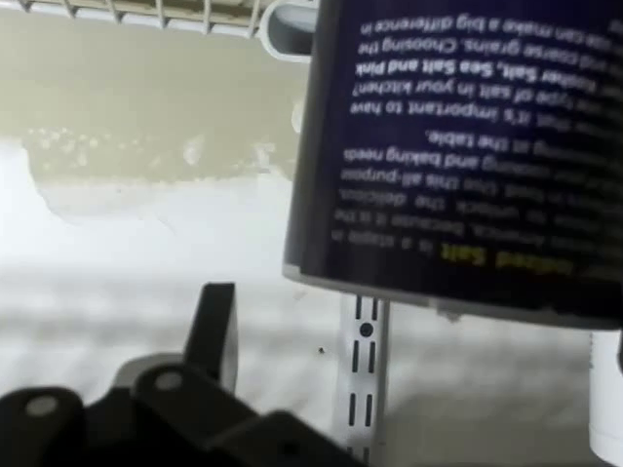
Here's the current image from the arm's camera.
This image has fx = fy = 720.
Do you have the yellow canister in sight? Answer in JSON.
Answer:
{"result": false}
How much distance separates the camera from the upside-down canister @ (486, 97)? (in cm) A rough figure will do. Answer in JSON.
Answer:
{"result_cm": 13}
